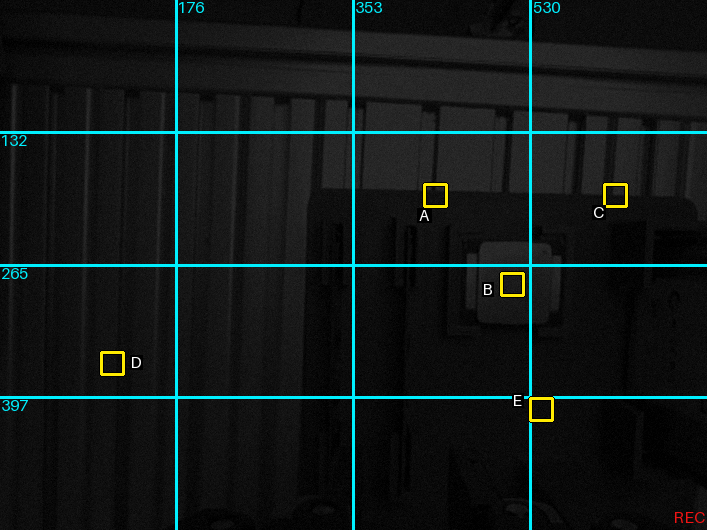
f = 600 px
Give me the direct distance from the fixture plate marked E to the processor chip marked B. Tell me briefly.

roughly 7.3 cm

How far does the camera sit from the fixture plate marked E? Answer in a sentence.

It's about 31.8 cm away.

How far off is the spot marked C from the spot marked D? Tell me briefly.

Roughly 28.8 cm.

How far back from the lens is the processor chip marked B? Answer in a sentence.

That's 30.3 cm.

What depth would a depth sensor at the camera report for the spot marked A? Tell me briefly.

Roughly 31.8 cm from the viewpoint.

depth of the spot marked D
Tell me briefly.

Close to 32.5 cm.

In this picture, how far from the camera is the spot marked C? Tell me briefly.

Looks like 31.8 cm.

